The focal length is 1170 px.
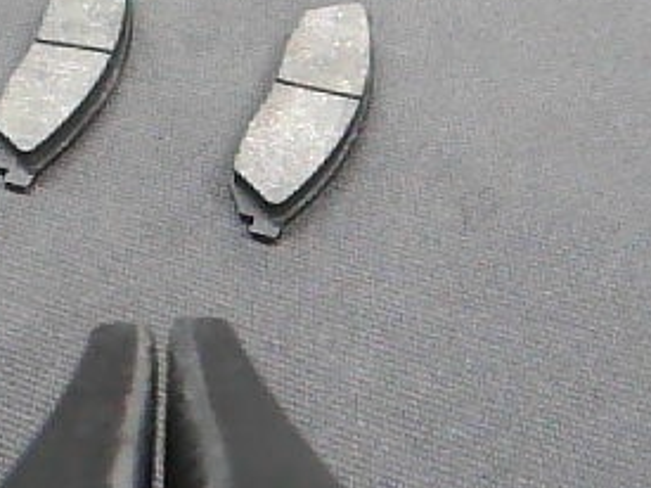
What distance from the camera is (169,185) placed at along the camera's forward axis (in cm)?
41.3

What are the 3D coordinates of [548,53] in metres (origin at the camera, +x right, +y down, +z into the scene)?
(0.083, -0.072, 0.455)

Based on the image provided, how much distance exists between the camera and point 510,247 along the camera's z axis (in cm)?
40.4

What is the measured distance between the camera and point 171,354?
117mm

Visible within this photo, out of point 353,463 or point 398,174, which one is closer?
point 353,463

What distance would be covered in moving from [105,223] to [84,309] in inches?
1.36

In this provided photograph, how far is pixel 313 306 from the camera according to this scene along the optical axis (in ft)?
1.274

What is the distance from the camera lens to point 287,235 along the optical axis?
40.4cm

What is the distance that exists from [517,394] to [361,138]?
10.8cm

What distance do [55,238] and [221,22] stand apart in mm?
117

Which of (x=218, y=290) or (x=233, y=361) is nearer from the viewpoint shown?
(x=233, y=361)

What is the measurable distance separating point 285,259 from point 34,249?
86 mm

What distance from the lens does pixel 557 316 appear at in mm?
391

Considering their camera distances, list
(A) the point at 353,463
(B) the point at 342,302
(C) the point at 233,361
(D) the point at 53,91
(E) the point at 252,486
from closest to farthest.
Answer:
(E) the point at 252,486 < (C) the point at 233,361 < (A) the point at 353,463 < (B) the point at 342,302 < (D) the point at 53,91

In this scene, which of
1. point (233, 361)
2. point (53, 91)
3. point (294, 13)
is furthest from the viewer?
point (294, 13)

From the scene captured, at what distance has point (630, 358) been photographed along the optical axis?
0.383 meters

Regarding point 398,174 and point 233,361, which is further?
point 398,174

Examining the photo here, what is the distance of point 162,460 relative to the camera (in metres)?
0.108

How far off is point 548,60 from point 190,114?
0.445ft

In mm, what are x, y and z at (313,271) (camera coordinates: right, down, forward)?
(-4, 9, 396)

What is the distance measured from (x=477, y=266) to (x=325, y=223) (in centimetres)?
5.1

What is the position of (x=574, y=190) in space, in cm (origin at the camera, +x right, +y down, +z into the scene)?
(8.4, -1.9, 41.9)

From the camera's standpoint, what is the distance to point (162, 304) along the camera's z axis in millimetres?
387
